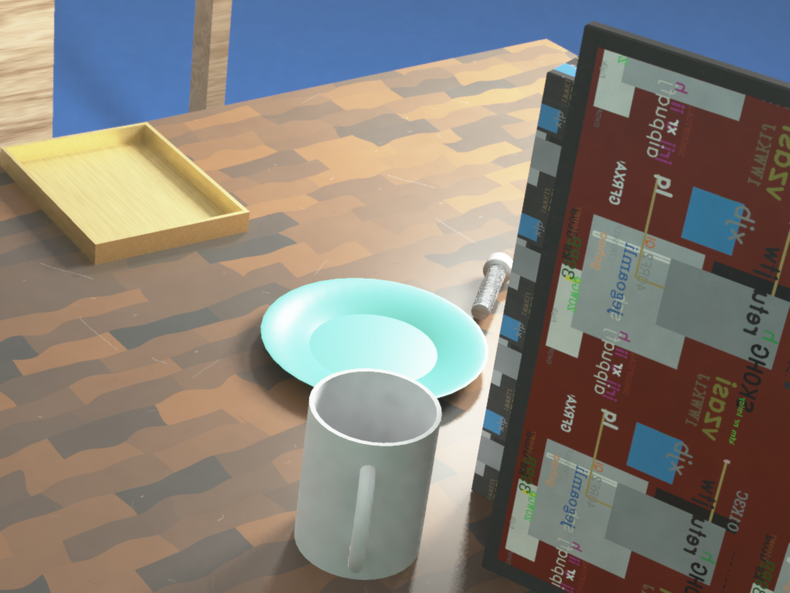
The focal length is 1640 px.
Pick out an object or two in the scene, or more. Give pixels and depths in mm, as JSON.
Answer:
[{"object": "plate", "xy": [374, 333], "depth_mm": 1297}, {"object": "bolt", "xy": [491, 284], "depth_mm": 1355}]

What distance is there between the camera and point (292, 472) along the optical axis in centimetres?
113.7

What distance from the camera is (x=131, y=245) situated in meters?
1.356

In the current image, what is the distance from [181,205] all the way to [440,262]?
233mm

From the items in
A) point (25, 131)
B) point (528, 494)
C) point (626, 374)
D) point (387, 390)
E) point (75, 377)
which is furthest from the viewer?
point (25, 131)

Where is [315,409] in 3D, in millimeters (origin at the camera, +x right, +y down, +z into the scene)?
(-50, 70, 1020)

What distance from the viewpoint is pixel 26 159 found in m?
1.477

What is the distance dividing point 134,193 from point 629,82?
75.5cm

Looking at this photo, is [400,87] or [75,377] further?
[400,87]

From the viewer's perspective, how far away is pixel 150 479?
3.647ft

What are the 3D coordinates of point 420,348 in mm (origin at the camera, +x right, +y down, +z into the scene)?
(20, 41, 1286)

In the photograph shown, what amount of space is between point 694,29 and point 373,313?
3298 mm

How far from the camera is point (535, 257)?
103.8 centimetres

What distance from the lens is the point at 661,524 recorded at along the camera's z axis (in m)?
0.871

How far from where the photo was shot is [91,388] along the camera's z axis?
47.00 inches

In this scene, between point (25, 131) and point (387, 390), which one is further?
point (25, 131)

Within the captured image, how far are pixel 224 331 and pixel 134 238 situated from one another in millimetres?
133

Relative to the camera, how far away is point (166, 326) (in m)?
1.277
